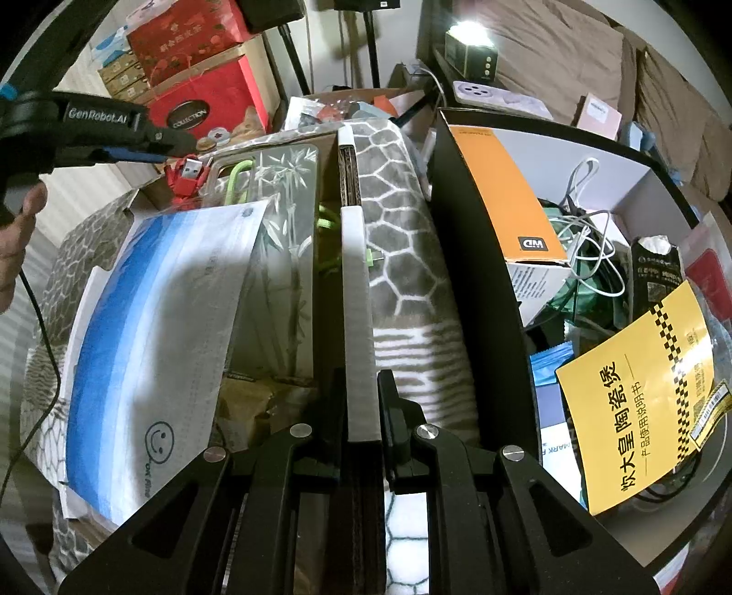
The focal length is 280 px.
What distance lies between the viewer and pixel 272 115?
2.130 ft

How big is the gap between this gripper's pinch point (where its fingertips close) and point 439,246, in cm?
10.4

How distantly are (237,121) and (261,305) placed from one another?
2.087 feet

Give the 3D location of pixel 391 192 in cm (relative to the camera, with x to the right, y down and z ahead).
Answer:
(2.5, -8.6, 20.5)

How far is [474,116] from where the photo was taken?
0.172 metres

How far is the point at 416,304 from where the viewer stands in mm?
162

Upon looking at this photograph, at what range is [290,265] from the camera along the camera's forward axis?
0.407 ft

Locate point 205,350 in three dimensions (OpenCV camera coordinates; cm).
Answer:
(-5.9, 1.8, 9.5)

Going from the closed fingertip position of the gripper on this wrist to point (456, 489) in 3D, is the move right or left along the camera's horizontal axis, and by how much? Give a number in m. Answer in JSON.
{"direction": "right", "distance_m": 0.022}

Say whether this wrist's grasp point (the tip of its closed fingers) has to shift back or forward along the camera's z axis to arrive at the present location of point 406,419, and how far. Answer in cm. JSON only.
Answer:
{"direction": "back", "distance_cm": 4.7}

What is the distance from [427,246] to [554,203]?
0.186 meters

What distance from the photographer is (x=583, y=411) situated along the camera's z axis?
11.7cm

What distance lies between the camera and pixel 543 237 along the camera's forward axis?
0.114 m

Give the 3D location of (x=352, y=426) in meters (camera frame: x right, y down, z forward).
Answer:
(-0.002, 0.036, 0.077)

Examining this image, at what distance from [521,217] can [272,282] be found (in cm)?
12.5

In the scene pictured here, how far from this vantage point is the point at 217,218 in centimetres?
12.5

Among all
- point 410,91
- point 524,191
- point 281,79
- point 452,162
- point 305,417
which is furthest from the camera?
point 281,79

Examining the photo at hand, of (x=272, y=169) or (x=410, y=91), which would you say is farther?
(x=410, y=91)

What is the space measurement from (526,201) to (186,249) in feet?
0.590

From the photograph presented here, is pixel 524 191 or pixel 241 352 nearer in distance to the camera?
pixel 241 352

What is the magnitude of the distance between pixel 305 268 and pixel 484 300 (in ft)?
0.281

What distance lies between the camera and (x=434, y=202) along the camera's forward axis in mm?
212

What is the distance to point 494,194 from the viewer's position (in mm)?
132

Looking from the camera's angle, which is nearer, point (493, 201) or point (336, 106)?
point (493, 201)

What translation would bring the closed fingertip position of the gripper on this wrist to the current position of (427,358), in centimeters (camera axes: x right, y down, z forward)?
(3.6, -0.8, 1.7)

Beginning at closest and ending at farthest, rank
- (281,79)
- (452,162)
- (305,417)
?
(305,417)
(452,162)
(281,79)

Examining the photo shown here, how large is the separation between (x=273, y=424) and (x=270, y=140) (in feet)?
0.545
